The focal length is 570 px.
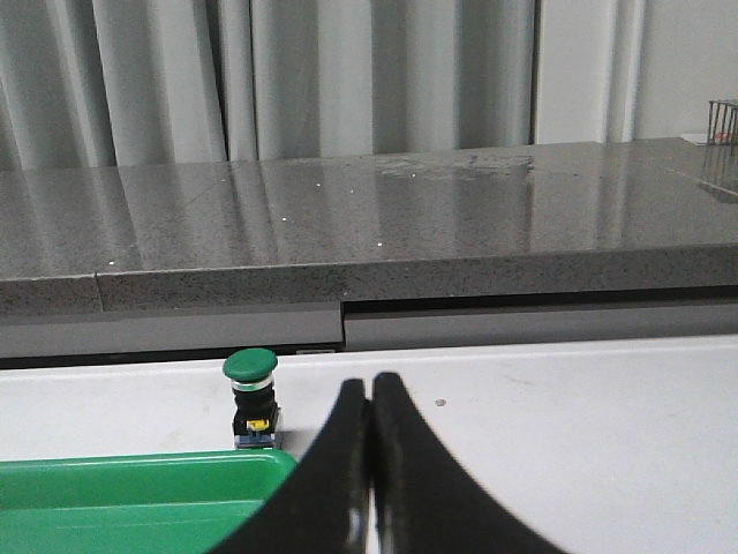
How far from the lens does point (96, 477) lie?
38.5cm

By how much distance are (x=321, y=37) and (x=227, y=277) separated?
0.697 meters

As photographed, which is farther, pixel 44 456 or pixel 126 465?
pixel 44 456

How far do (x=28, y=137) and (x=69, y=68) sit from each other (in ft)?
0.536

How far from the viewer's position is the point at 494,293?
0.531m

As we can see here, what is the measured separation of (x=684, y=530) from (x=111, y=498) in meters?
0.364

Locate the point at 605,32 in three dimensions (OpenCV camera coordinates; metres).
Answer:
(0.436, -0.417, 1.037)

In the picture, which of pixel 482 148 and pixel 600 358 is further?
pixel 482 148

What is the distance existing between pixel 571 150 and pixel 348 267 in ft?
2.195

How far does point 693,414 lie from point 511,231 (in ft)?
0.761

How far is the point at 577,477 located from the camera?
389 millimetres

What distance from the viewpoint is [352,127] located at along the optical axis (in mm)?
1104

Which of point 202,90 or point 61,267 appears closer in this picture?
point 61,267

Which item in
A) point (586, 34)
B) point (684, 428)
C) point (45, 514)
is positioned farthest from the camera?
point (586, 34)

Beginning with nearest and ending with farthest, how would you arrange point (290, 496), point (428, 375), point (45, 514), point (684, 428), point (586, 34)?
point (290, 496) → point (45, 514) → point (684, 428) → point (428, 375) → point (586, 34)

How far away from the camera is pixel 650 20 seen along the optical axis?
1023 millimetres

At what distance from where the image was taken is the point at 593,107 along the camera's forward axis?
108.7 centimetres

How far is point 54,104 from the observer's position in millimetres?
1100

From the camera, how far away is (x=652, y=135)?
43.24 inches

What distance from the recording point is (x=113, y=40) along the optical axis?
1.037 metres

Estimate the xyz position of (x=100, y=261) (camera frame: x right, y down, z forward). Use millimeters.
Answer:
(-262, -2, 567)

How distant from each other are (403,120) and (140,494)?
0.892m

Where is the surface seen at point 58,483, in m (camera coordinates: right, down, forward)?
(-0.207, 0.147, 0.386)
